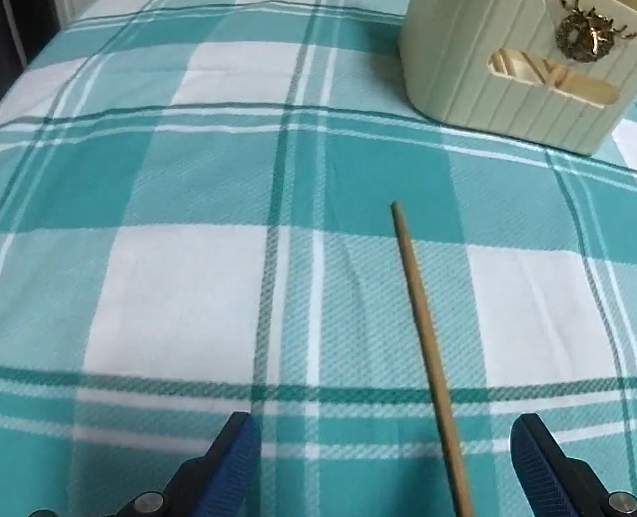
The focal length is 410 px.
How far are the surface at (334, 105) and the cream utensil holder @ (533, 36) from each other? I need it in cm. 12.7 centimeters
The surface at (192, 64) nearer to the lens than the cream utensil holder @ (533, 36)? no
Estimate how far from the lens the surface at (291, 292) is. I need it in cm. 17.7 centimeters
